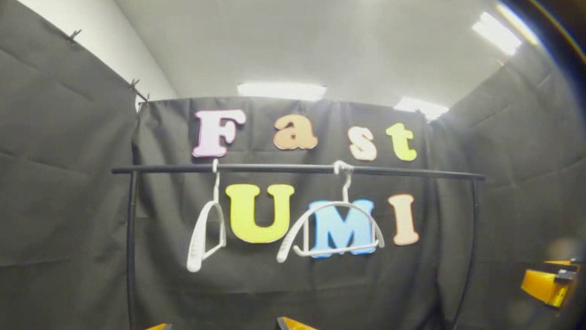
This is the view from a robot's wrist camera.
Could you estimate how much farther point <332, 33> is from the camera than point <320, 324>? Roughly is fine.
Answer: Something like 1388 millimeters.
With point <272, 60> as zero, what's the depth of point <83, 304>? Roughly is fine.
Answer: -2241 millimeters.
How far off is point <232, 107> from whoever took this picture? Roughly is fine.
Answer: Looks like 1376 millimeters.
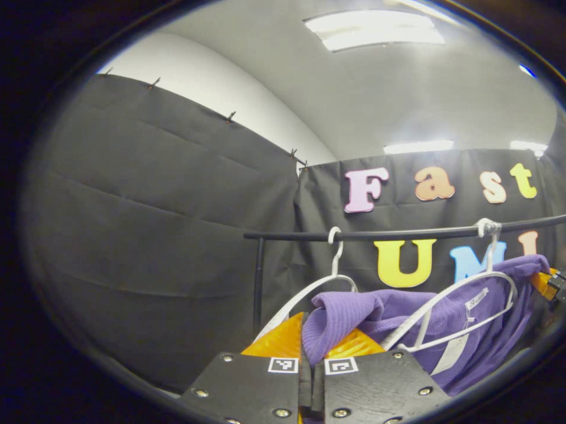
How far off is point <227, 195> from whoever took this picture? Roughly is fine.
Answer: Looks like 975 millimeters.
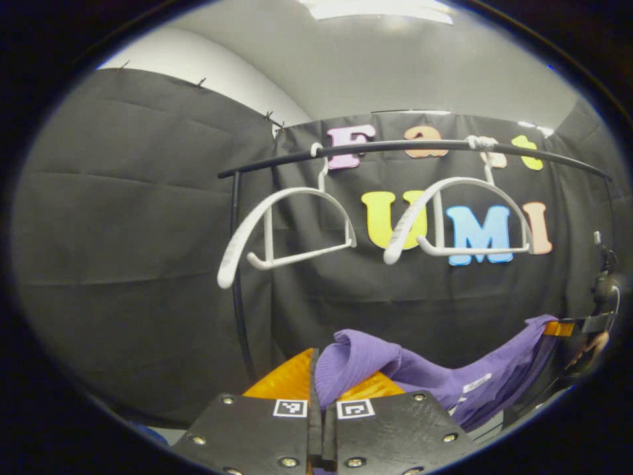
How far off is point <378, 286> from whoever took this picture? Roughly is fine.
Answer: Looks like 852 millimeters.
